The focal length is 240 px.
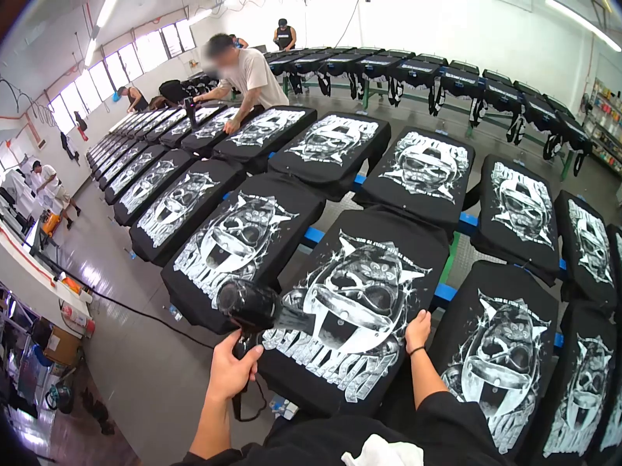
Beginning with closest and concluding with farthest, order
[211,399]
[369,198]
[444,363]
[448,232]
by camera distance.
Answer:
[211,399] → [444,363] → [448,232] → [369,198]

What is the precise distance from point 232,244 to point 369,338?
578 millimetres

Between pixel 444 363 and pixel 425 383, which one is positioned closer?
pixel 425 383

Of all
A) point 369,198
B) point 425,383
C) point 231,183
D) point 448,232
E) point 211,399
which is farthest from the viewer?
point 231,183

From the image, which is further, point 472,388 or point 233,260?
point 233,260

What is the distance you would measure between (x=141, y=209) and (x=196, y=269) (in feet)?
2.409

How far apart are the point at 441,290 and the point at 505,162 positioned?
829mm

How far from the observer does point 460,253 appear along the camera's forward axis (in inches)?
62.26

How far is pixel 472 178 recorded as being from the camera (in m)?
2.286

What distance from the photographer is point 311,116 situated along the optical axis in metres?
1.433

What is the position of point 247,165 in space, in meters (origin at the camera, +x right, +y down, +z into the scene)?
(-0.337, -0.359, 1.202)

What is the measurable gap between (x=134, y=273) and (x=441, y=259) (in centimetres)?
233.6

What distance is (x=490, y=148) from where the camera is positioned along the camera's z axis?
233.3 cm

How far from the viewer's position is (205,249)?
2.868 feet

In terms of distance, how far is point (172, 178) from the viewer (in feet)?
4.233

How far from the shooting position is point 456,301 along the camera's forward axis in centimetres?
60.1

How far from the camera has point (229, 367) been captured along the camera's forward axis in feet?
1.076

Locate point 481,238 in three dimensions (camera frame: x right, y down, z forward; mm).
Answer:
(623, 21, 718)

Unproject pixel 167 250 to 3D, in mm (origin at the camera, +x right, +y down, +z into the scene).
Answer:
(-633, 78, 916)

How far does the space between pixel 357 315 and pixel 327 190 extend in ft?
1.808

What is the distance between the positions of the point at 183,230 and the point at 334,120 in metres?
1.040

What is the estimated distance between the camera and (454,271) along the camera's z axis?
1414 mm

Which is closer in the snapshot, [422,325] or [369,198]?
[422,325]
